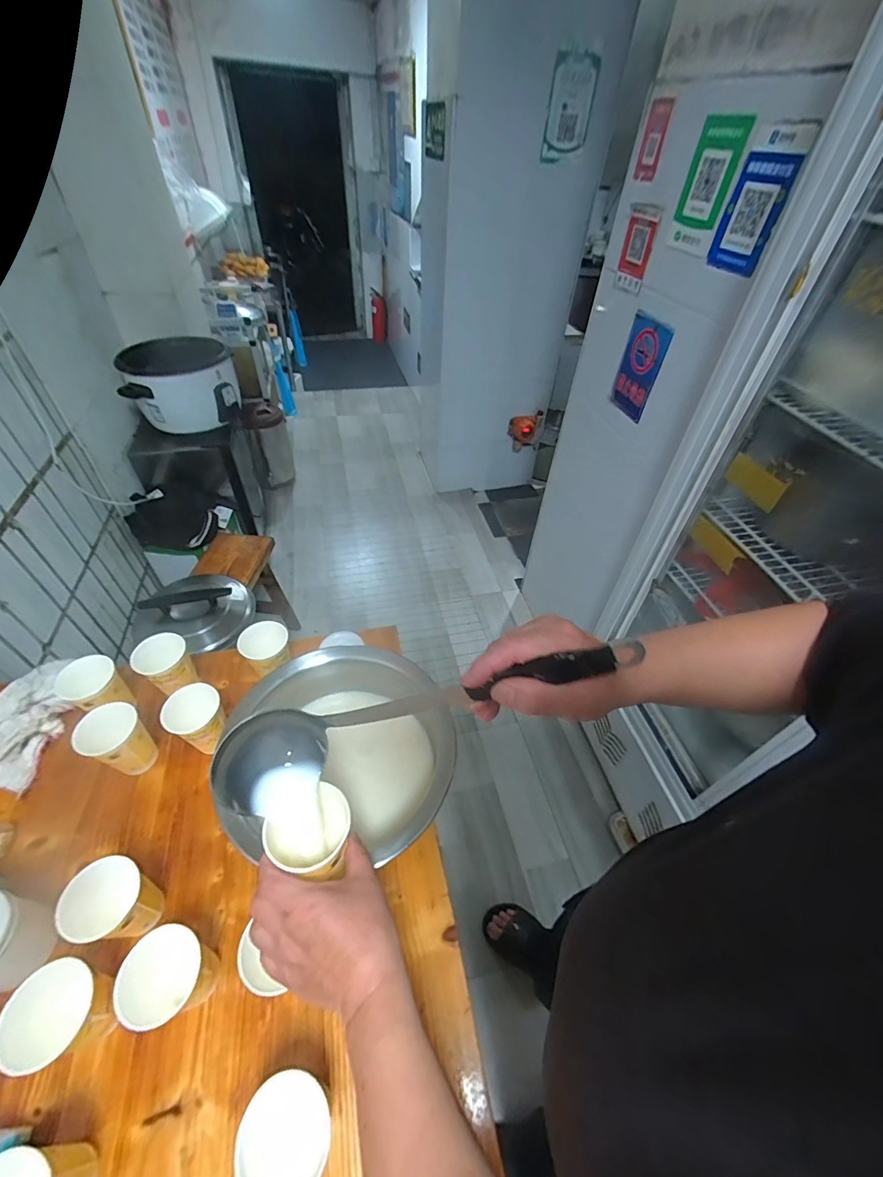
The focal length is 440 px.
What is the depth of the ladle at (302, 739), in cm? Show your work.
Edges: (219, 807), (631, 641)
Real span ≈ 34.3 cm
Span in pixels = √((631 - 219)² + (807 - 641)²) = 444 px
Depth = focal length · real span / span in pixels = 440 · 34.3 / 444 = 34.0 cm
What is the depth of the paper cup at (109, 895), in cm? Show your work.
Edges: (55, 907), (165, 906)
Real span ≈ 12.9 cm
Span in pixels = √((165 - 55)² + (907 - 906)²) = 110 px
Depth = focal length · real span / span in pixels = 440 · 12.9 / 110 = 51.6 cm
